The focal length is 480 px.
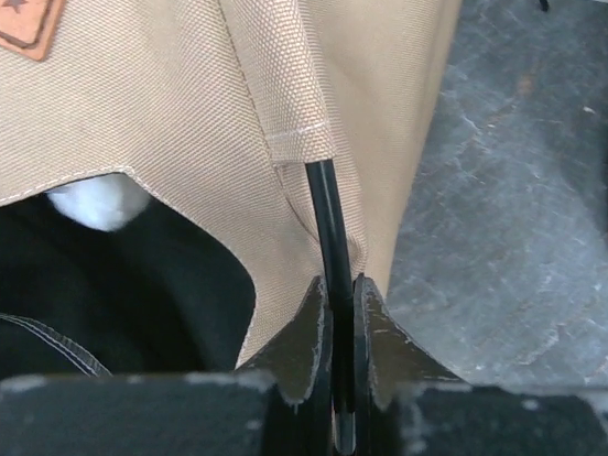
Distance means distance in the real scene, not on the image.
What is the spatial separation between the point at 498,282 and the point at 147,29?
0.968 feet

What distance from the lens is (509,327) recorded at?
1.100ft

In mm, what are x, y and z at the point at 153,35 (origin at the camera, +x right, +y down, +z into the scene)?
(-43, -56, 142)

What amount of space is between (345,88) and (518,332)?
0.24 meters

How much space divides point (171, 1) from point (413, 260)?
0.26 metres

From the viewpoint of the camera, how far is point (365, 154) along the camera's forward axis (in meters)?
0.19

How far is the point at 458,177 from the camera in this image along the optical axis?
0.37 meters

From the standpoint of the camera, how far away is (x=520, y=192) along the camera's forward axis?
14.21 inches

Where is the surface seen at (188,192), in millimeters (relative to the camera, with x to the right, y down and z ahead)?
(-35, -11, 149)

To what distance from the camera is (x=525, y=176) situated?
1.194 ft

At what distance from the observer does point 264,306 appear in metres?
0.17

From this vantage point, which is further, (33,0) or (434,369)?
(33,0)

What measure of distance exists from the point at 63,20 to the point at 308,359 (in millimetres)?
119

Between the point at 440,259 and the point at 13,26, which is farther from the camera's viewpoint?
the point at 440,259

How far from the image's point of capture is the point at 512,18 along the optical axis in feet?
1.32

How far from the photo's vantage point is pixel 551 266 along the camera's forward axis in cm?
34.4

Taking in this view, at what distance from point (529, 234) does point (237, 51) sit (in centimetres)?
29.7

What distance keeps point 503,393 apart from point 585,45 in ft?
1.51

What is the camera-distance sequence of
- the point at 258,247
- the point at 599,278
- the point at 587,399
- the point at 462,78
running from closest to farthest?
the point at 587,399 < the point at 258,247 < the point at 599,278 < the point at 462,78

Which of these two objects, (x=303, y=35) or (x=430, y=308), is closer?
(x=303, y=35)

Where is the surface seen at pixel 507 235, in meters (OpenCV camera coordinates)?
(0.157, 0.006, 0.353)

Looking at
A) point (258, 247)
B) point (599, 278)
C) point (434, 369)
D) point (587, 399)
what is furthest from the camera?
point (599, 278)

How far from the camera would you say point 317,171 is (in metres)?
0.12
